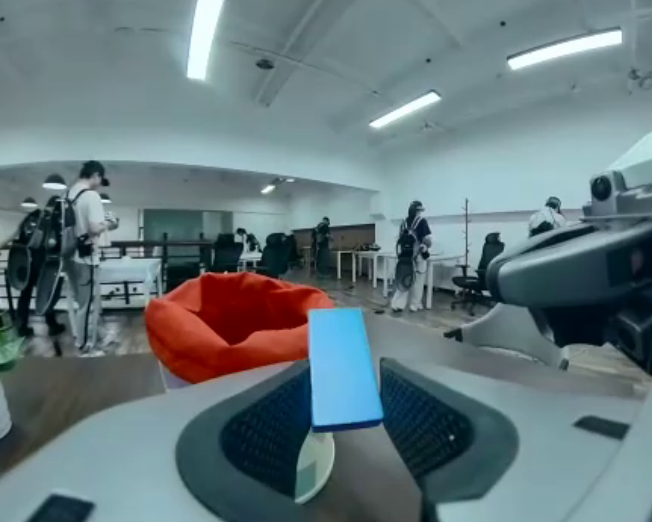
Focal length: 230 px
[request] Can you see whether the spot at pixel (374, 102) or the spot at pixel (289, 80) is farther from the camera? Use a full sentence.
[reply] Depth comparison of the spot at pixel (374, 102) and the spot at pixel (289, 80): the farther is the spot at pixel (374, 102).
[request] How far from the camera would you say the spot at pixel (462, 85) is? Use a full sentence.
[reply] The spot at pixel (462, 85) lies at roughly 2.48m from the camera.
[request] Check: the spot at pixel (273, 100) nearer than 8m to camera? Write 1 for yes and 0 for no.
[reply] 1
